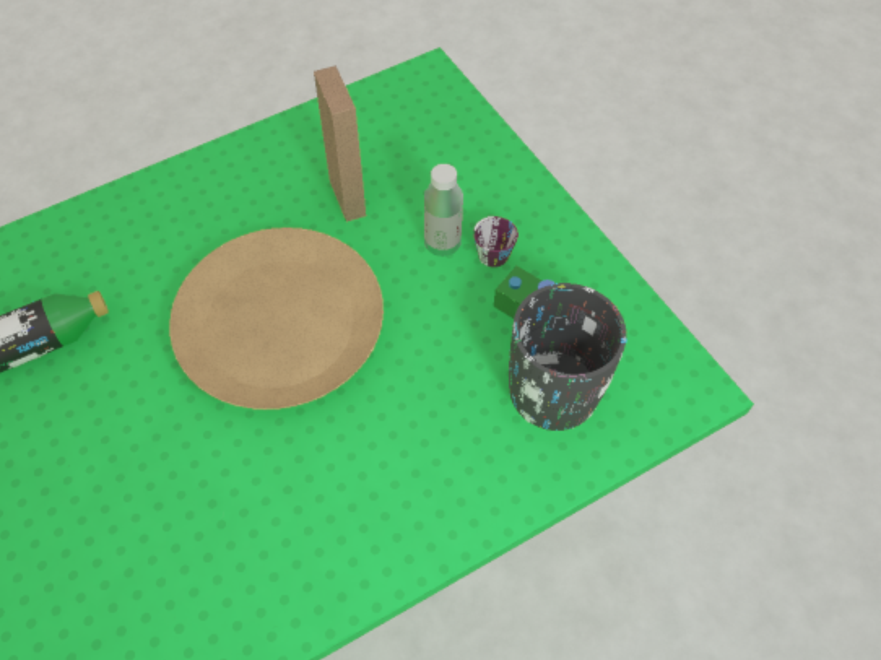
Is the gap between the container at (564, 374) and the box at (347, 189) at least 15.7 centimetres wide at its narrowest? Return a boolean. True
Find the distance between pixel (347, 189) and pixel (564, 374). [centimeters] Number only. 39.7
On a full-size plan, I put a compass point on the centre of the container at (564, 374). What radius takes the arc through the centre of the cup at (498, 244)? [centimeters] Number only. 20.6
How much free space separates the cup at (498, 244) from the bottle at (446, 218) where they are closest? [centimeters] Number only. 1.8
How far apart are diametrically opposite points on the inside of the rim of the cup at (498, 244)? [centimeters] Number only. 5.1
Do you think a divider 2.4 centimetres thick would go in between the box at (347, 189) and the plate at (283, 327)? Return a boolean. True
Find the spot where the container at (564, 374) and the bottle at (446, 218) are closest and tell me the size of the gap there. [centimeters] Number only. 17.1
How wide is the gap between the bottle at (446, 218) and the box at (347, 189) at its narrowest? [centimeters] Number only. 8.7
